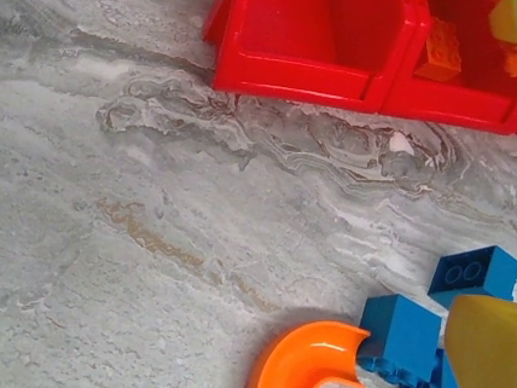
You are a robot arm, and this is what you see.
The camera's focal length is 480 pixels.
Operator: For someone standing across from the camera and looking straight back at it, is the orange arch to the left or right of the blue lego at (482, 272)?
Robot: Right
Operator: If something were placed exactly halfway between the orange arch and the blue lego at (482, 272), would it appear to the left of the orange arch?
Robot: No
